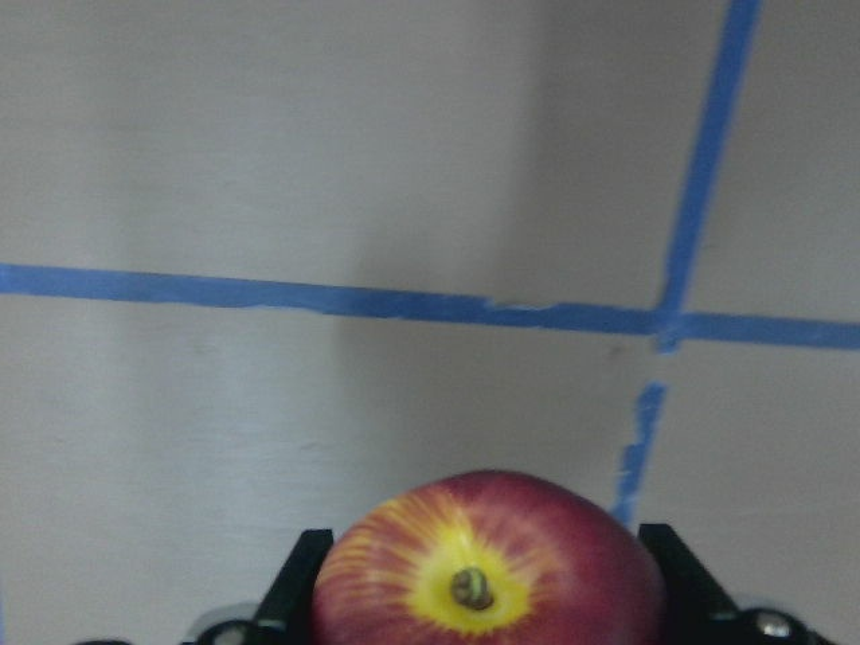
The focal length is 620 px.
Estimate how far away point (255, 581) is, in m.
0.233
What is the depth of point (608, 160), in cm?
21.0
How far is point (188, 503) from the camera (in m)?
0.223
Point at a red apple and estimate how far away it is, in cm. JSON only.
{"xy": [485, 556], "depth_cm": 12.4}
